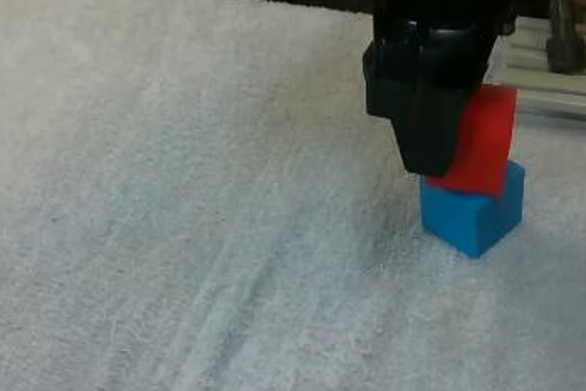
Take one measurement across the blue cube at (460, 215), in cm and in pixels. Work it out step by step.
Physical size ~ 5.1 cm
Opposite edges: (424, 223), (521, 204)
Size in the image = sqrt((521 - 424)**2 + (223 - 204)**2) = 99 px
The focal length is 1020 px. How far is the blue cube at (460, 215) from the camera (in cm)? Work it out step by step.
Depth = focal length * physical size / size in the image = 1020 * 5.1 / 99 = 52.5 cm
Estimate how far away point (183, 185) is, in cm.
56.8
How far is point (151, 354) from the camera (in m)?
0.493
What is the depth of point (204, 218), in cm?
55.2
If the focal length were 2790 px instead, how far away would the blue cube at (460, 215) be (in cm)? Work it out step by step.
Depth = focal length * physical size / size in the image = 2790 * 5.1 / 99 = 143.7 cm
